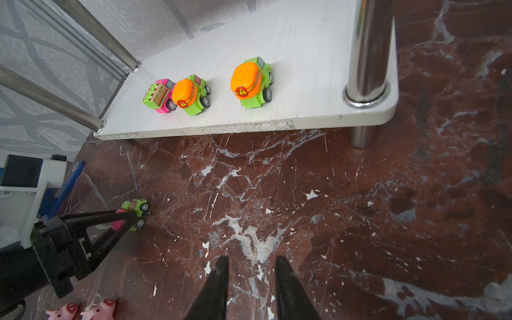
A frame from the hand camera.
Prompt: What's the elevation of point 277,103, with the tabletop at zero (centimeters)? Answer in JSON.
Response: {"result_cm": 6.6}

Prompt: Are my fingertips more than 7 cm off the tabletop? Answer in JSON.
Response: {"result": true}

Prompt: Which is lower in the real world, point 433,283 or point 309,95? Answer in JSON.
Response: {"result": "point 433,283"}

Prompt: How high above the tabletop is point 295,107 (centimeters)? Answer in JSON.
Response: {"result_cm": 6.5}

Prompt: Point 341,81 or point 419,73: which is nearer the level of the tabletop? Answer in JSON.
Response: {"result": "point 419,73"}

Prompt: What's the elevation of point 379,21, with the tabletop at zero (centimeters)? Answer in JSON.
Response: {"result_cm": 12.2}

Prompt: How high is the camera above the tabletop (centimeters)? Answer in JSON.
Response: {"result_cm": 19.4}

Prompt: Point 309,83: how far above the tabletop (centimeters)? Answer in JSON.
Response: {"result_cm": 6.5}

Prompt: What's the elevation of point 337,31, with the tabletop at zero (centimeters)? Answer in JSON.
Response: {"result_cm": 6.5}

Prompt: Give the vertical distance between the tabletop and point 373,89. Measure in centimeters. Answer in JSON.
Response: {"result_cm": 7.7}

